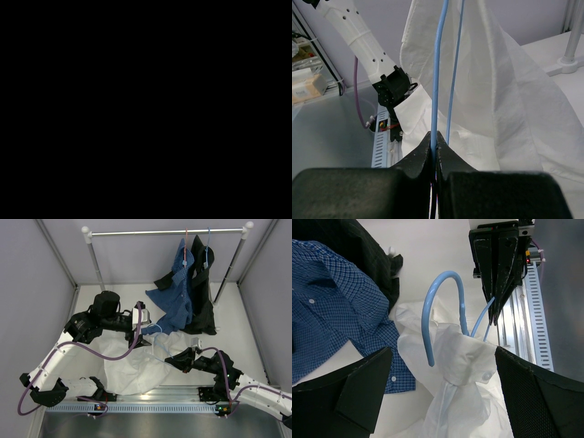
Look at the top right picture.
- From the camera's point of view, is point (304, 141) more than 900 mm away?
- no
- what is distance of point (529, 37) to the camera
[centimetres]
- 79.1 cm
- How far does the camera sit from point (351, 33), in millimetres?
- 383 mm
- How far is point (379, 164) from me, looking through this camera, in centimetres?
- 42.7 cm
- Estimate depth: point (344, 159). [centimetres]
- 46.2 cm
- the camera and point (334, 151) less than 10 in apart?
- no
